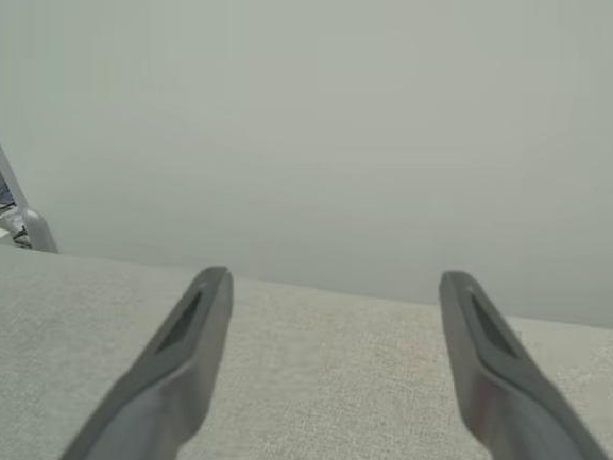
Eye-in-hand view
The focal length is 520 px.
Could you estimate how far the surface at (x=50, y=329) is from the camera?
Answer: 449 mm.
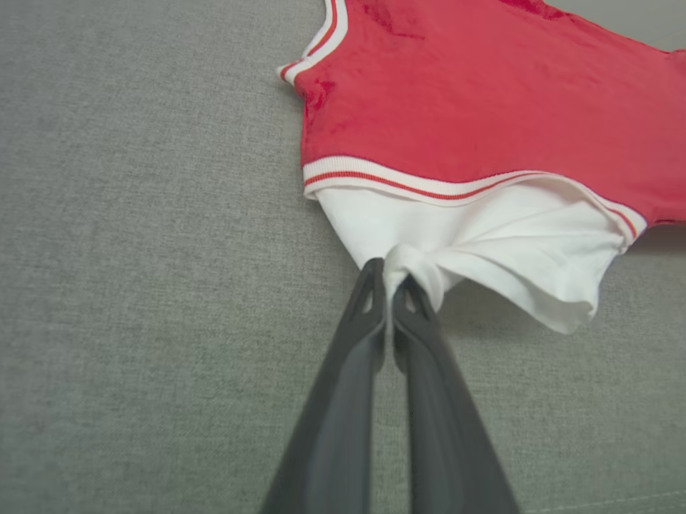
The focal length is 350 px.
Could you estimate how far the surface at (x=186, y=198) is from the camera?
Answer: 155 mm.
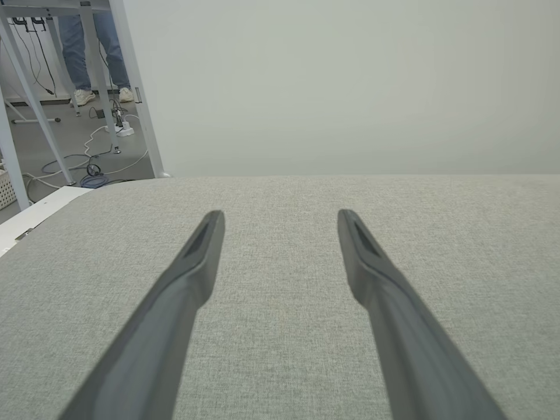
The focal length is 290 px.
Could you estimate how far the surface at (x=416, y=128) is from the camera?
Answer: 645 mm.
